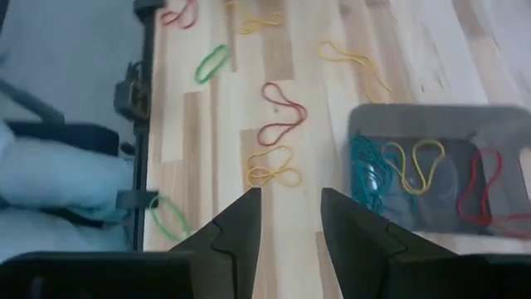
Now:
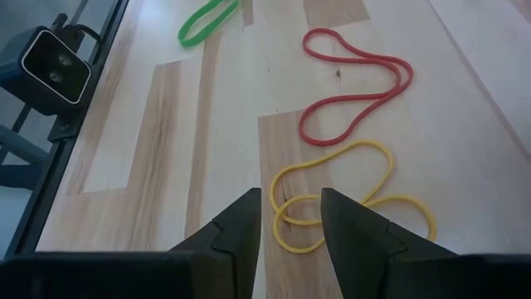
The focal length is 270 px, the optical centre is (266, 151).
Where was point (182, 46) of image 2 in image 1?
[198, 82]
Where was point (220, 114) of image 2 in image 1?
[222, 126]
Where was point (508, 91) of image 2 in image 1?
[338, 127]
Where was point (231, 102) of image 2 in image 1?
[227, 120]
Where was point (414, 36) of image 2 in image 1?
[312, 94]
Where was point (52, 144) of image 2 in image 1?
[136, 136]
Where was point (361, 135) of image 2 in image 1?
[282, 142]
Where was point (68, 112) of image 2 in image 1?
[143, 119]
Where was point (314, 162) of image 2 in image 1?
[262, 153]
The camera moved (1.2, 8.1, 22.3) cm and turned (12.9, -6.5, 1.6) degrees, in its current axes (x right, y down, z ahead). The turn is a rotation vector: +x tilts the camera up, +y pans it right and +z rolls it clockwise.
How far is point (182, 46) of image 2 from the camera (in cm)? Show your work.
In image 1: (198, 82)
Lens distortion: small
With the camera's turn undone = (198, 82) rotated by (-12.9, 6.5, -1.6) degrees = (230, 146)
Disparity in y = 146 - 46 = 100 px
Pixels from centre = 146 - 151 = -5 px
Depth = (focal length * move down - pixels from centre * move ahead) / disparity = (270 * 8.1 - (-5) * 22.3) / 100 = (2187 - (-111.5)) / 100 = 2298.5 / 100 = 23.0 cm
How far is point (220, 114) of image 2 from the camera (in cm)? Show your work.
In image 1: (222, 126)
Lens distortion: small
With the camera's turn undone = (222, 126) rotated by (-12.9, 6.5, -1.6) degrees = (253, 188)
Disparity in y = 188 - 114 = 74 px
Pixels from centre = 188 - 151 = 37 px
Depth = (focal length * move down - pixels from centre * move ahead) / disparity = (270 * 8.1 - 37 * 22.3) / 74 = (2187 - 825.1) / 74 = 1361.9 / 74 = 18.4 cm
